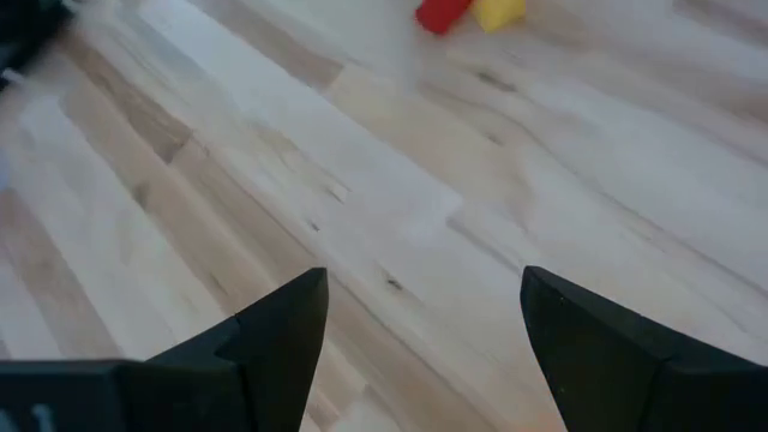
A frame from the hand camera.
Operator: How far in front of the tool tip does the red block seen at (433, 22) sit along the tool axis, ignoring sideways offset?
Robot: Roughly 8.9 inches.
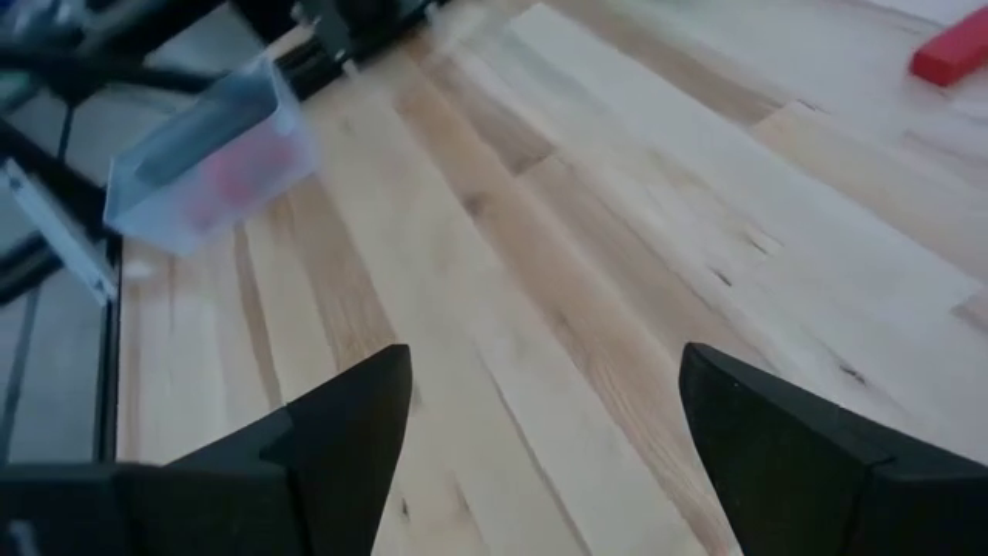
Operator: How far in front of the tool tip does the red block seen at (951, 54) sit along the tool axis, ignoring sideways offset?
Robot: Roughly 8.3 inches.
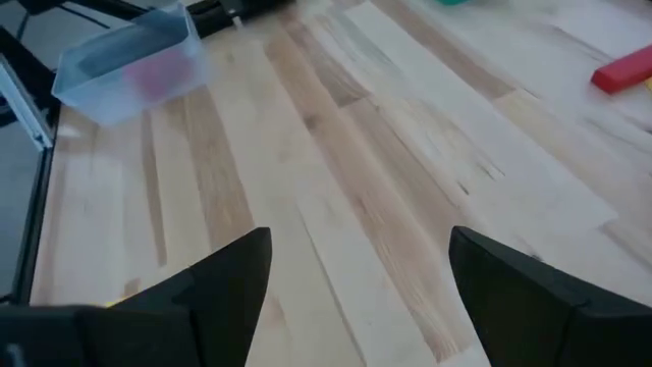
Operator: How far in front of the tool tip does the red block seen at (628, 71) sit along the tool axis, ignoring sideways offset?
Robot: Roughly 8.8 inches.
